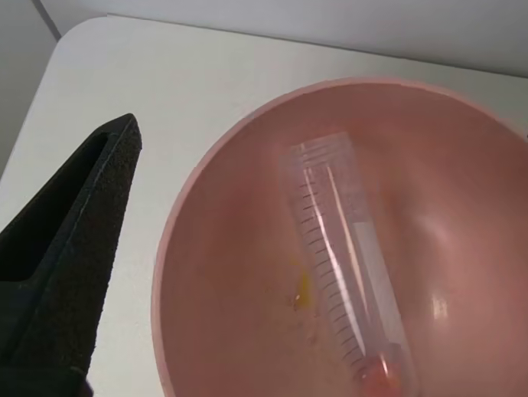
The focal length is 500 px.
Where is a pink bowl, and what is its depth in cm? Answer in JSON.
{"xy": [212, 178], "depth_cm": 17.2}
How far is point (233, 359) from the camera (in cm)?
18.6
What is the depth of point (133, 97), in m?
0.259
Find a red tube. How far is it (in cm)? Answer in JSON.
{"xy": [344, 270], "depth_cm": 21.8}
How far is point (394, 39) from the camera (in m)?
0.266
